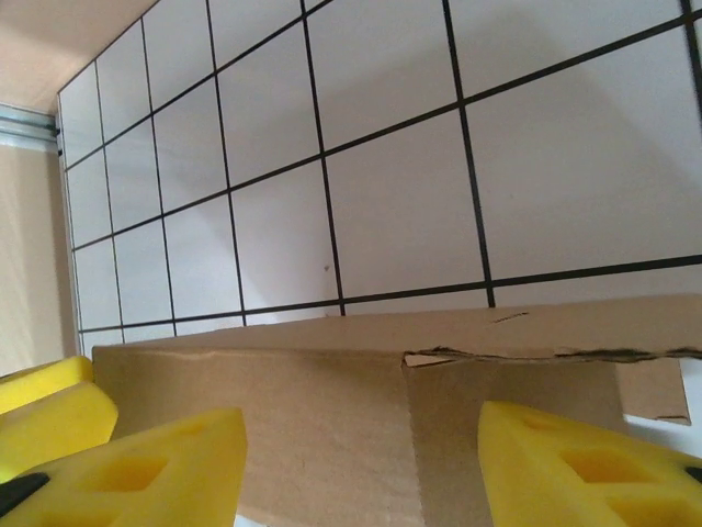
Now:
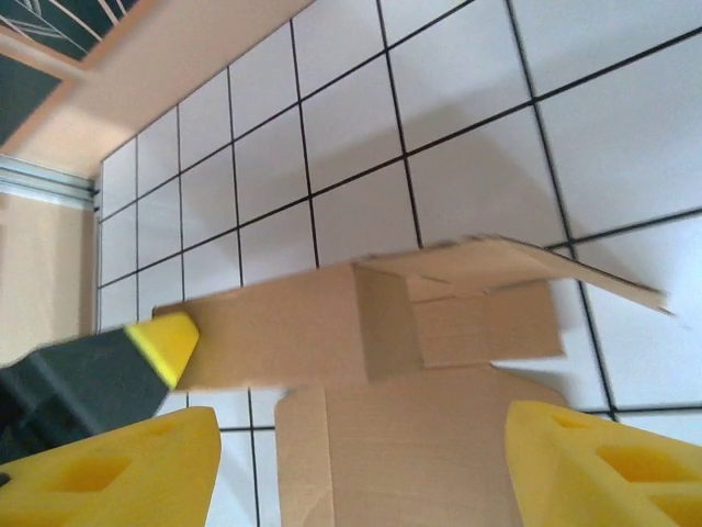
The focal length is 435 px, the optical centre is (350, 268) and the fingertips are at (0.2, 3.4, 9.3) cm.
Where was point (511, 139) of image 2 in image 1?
[639, 87]
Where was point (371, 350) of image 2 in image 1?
out of view
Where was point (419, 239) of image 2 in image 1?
[480, 229]
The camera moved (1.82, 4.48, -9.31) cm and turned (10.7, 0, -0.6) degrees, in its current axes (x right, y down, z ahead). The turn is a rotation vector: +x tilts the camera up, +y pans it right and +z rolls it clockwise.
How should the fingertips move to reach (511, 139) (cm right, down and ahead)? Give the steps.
Same point in image 1: (639, 87)
Lens distortion: small
Without the rotation = (639, 87) rotated by (-10.7, 0, 0.6) degrees = (624, 179)
Parallax in x = 624 − 511 = 113 px
Pixels from centre = 624 − 350 = 274 px
Depth = (focal length × move right − pixels from centre × move ahead) / parallax = (435 × 1.82 − 274 × (-9.31)) / 113 = (791.7 − (-2550.94)) / 113 = 3342.64 / 113 = 29.6 cm
Right of the camera = (x − centre x) × depth / focal length = (511 − 350) × 29.6 / 435 = 11.0 cm
Down from the camera = (y − centre y) × depth / focal length = (139 − 268) × 29.6 / 435 = -8.8 cm
From the fingertips = (right, down, depth) − fingertips = (11.0, -8.8, 29.6) − (0.2, 3.4, 9.3) = (10.8, -12.2, 20.3) cm
If I closed now, would that point be between the fingertips? no
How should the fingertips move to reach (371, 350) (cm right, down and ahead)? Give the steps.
Same point in image 1: out of view, so can't triangulate
Depth ≈ 16.9 cm
Right of the camera = (x − centre x) × depth / focal length = (371 − 350) × 16.9 / 435 = 0.8 cm
Down from the camera = (y − centre y) × depth / focal length = (350 − 268) × 16.9 / 435 = 3.2 cm
From the fingertips = (right, down, depth) − fingertips = (0.8, 3.2, 16.9) − (0.2, 3.4, 9.3) = (0.6, -0.2, 7.6) cm
If I closed now, would that point be between the fingertips? no
